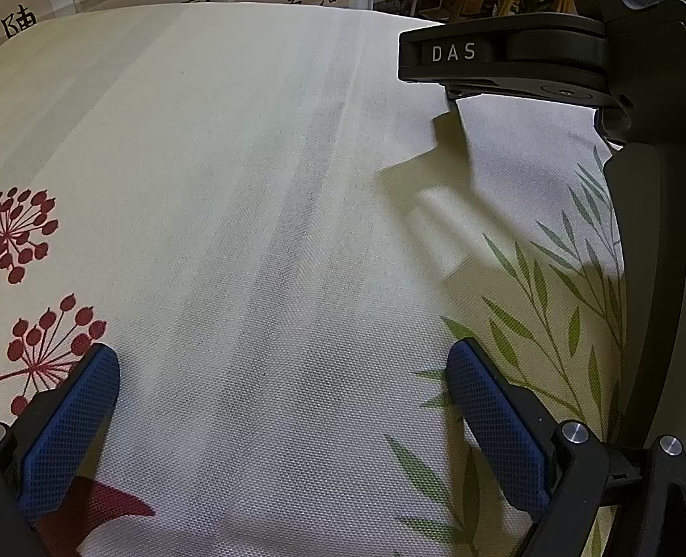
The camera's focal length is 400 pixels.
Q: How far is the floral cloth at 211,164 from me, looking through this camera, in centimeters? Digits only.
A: 15.2
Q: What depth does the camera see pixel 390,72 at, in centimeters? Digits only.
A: 20.0
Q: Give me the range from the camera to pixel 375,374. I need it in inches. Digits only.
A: 4.6
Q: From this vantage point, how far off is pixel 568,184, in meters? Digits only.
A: 0.172
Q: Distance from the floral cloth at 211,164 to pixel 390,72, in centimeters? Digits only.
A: 11.6
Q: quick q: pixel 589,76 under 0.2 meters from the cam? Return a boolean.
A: true
